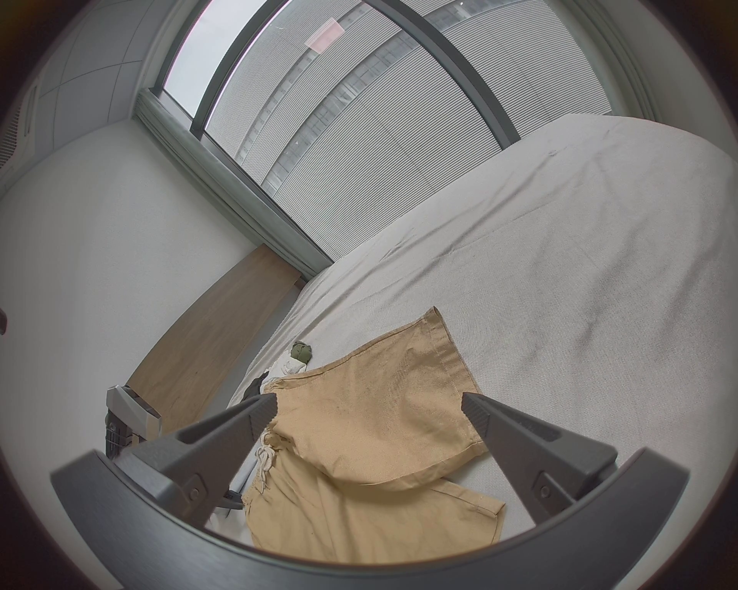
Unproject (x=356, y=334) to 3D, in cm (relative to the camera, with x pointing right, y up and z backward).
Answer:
(-2.9, -9.2, -47.4)

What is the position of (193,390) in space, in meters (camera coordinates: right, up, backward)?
(-0.850, -0.460, -0.719)

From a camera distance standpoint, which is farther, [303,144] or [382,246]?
[303,144]

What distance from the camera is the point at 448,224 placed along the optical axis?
1.749 feet

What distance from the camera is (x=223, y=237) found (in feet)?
4.067

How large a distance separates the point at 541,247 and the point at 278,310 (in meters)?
1.393

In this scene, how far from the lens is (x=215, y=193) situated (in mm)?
1145

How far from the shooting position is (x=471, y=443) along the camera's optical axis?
144mm

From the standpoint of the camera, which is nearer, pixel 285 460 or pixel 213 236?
pixel 285 460

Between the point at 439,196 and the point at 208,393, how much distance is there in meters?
1.444

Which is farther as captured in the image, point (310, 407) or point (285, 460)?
point (310, 407)

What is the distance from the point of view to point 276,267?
1.392 metres

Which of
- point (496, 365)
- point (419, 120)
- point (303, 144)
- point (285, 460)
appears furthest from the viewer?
point (303, 144)

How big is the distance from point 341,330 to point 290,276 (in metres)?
1.068

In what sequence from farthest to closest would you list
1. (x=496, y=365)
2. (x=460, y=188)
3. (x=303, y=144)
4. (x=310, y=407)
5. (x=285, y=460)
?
1. (x=303, y=144)
2. (x=460, y=188)
3. (x=310, y=407)
4. (x=285, y=460)
5. (x=496, y=365)

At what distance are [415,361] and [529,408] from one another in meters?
0.163

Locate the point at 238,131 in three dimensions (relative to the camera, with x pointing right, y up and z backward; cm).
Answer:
(-92.0, 116.3, -100.0)

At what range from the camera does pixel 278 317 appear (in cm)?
130.4

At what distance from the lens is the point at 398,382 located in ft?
0.912

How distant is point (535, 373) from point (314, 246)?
4.700ft

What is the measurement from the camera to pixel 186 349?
781mm

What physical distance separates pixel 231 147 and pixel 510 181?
1684 millimetres

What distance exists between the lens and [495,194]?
1.504ft
